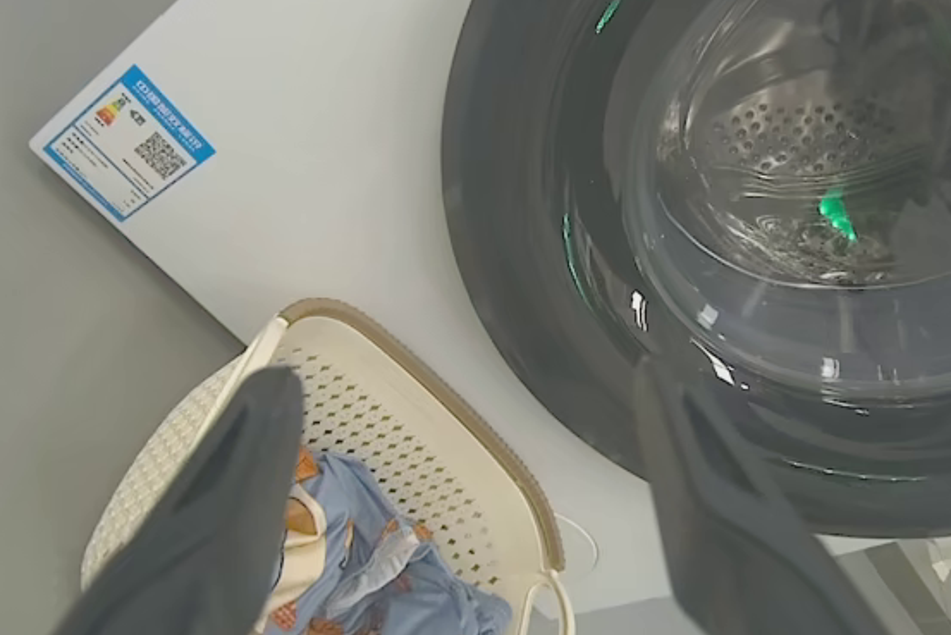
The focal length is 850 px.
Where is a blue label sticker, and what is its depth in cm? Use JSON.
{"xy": [128, 147], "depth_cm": 50.7}
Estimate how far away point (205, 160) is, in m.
0.505
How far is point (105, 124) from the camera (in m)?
0.501
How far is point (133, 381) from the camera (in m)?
0.542
